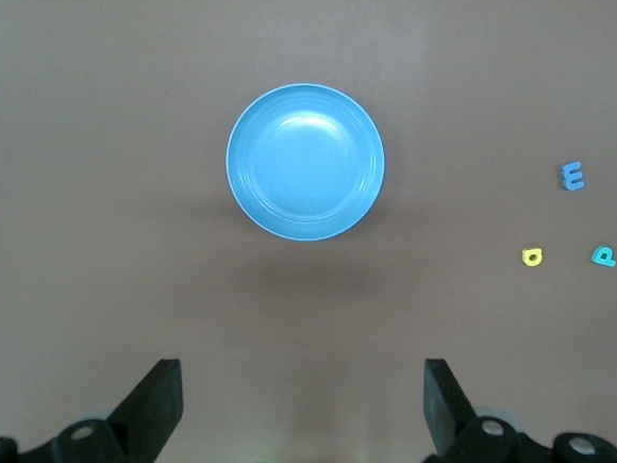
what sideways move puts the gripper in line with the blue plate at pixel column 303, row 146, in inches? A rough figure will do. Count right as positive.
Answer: -1
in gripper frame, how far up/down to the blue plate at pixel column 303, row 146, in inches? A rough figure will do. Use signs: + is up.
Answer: 4
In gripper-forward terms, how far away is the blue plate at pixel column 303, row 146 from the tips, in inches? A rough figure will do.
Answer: 15
